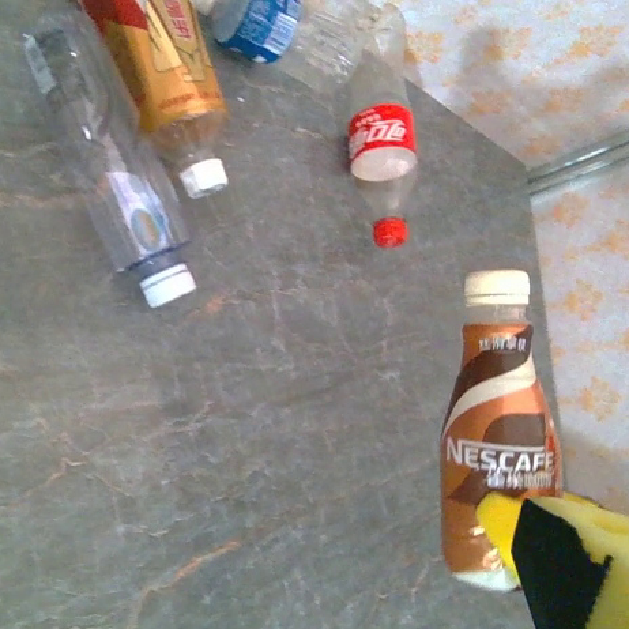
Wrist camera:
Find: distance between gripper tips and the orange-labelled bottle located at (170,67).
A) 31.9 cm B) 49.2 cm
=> A) 31.9 cm
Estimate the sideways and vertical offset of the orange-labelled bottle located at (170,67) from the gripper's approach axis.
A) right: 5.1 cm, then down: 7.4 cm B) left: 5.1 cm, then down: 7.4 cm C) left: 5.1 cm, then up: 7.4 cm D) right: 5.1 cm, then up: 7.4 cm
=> C) left: 5.1 cm, then up: 7.4 cm
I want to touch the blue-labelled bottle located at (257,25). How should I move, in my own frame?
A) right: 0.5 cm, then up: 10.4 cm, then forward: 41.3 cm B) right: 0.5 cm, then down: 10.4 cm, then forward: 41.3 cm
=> A) right: 0.5 cm, then up: 10.4 cm, then forward: 41.3 cm
